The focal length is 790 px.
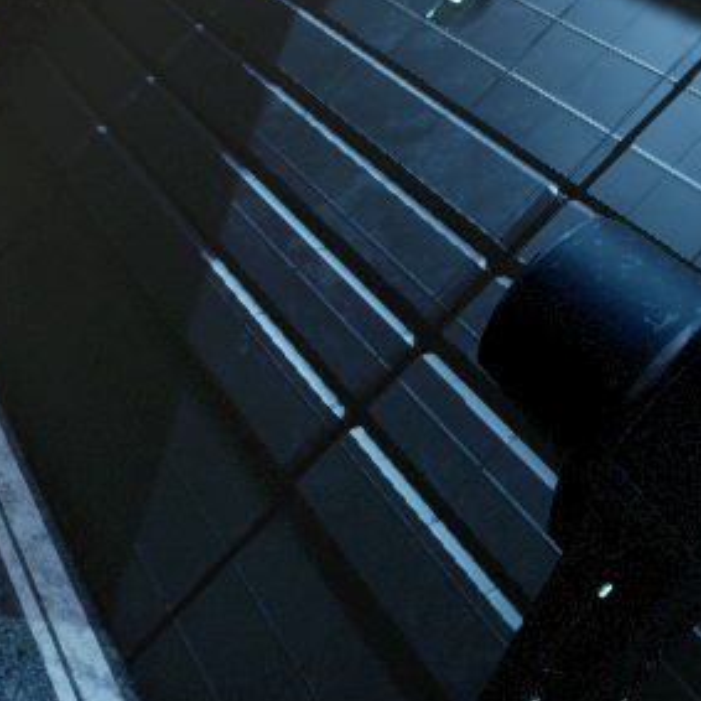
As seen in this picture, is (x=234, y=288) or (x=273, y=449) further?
(x=234, y=288)

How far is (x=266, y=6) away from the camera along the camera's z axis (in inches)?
398

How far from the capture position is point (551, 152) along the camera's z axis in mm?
7373

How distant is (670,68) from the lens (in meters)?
7.05

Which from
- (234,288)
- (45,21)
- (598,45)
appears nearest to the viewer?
(598,45)

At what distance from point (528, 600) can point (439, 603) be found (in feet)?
2.32

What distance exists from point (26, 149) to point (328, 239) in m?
5.90

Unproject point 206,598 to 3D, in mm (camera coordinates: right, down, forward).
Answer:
(-1253, 2232, 7457)

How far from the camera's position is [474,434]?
6460mm

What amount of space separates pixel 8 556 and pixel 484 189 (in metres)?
5.54

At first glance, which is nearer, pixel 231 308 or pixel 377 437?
pixel 377 437

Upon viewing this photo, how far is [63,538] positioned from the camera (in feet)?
28.4

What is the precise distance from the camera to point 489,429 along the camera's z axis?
6.41m

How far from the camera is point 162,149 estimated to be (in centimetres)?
1000

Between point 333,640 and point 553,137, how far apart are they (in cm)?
496

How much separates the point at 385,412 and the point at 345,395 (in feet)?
1.71

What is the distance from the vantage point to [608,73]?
24.2 feet

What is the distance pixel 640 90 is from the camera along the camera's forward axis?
7123 mm

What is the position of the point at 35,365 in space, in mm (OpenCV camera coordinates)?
(-3662, 161, 9933)

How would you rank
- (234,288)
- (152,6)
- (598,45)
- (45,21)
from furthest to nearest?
(45,21) → (152,6) → (234,288) → (598,45)

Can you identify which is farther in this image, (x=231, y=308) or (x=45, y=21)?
(x=45, y=21)

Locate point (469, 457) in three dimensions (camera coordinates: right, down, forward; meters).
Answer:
(0.99, 0.86, 6.41)

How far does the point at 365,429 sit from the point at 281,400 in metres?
0.90
